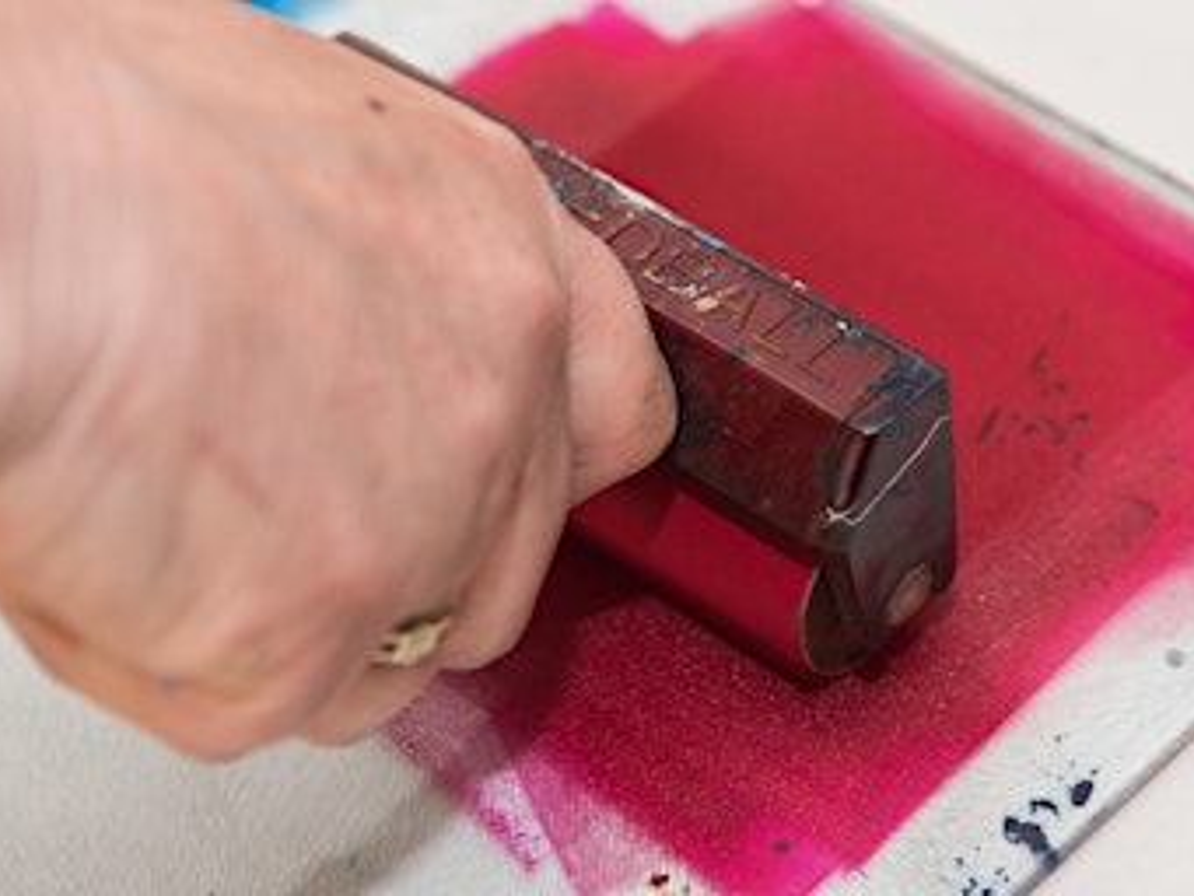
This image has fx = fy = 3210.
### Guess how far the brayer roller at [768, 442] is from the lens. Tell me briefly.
From the lens, the brayer roller at [768, 442] is about 53.1 cm away.

